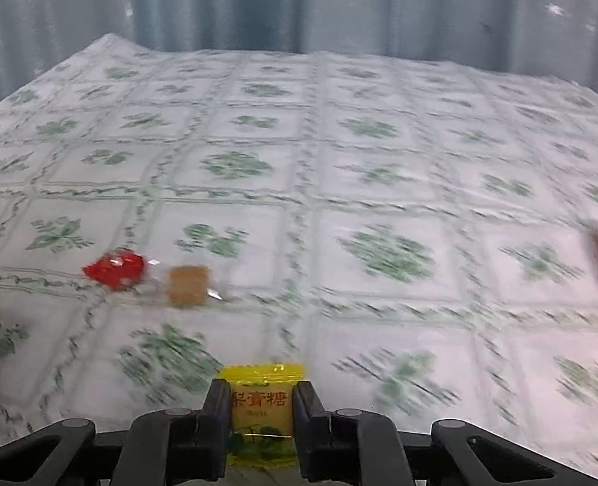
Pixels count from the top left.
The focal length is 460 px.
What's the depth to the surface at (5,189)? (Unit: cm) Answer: The camera is 31.4 cm from the surface at (5,189).
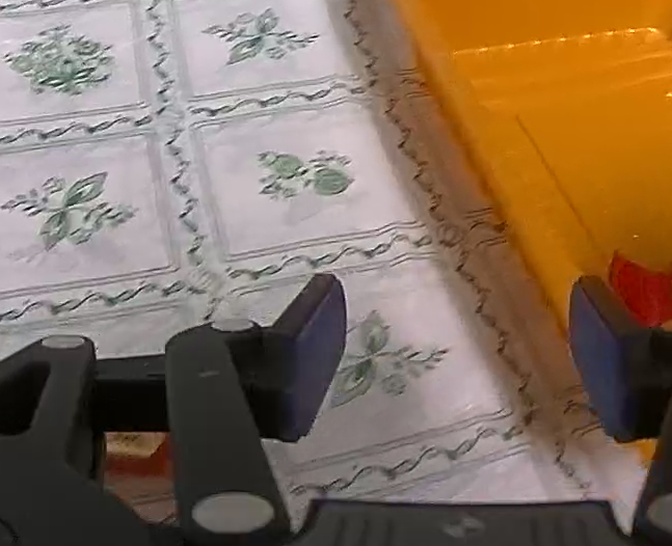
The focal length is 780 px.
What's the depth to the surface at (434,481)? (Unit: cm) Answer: The camera is 25.4 cm from the surface at (434,481).
